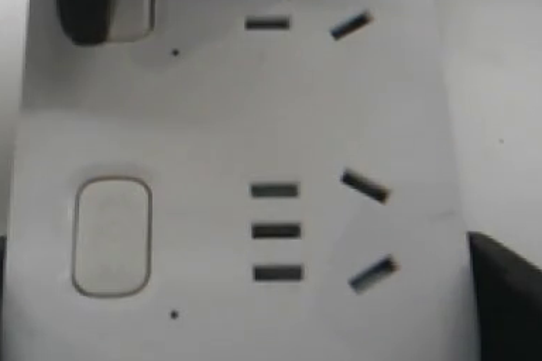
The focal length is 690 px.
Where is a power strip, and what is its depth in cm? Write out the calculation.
Location: (237, 294)
Opposite edges: (17, 146), (450, 146)
Apparent size = 450 − 17 = 433 px
Real size ≈ 6.6 cm
Distance from the camera = focal length × real size ÷ apparent size = 690 × 6.6 ÷ 433 = 10.5 cm
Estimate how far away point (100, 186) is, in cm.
10.2
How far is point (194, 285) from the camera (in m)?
0.098
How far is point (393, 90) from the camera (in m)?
0.109
